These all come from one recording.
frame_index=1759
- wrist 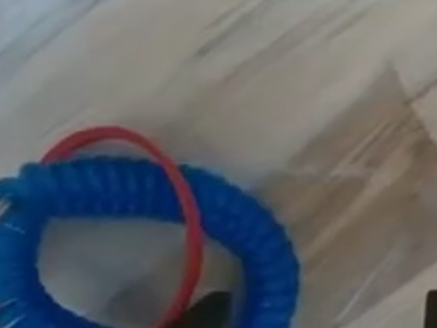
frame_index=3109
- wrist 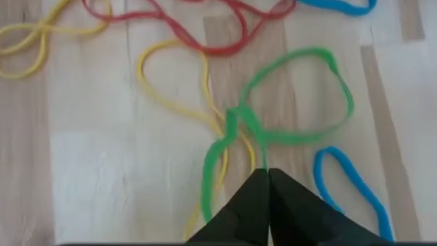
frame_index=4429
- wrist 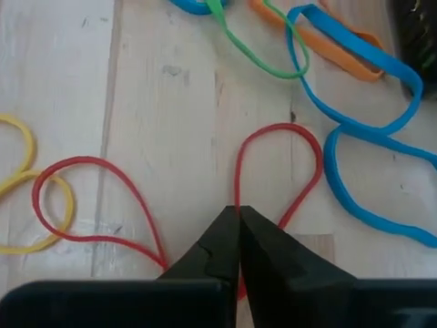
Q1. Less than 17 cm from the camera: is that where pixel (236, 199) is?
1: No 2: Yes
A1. 2: Yes

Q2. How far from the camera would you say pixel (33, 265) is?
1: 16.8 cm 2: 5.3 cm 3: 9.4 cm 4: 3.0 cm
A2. 3: 9.4 cm

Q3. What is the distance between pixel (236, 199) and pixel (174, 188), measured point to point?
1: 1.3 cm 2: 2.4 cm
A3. 2: 2.4 cm

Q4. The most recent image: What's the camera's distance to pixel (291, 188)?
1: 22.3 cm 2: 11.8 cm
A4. 2: 11.8 cm

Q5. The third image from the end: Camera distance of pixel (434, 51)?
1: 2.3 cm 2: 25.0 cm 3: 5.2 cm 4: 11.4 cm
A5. 4: 11.4 cm

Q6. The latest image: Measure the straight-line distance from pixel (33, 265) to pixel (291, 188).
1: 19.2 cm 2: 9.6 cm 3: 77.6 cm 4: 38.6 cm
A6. 2: 9.6 cm

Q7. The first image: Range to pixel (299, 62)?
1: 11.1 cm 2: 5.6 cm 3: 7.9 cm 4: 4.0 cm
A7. 1: 11.1 cm

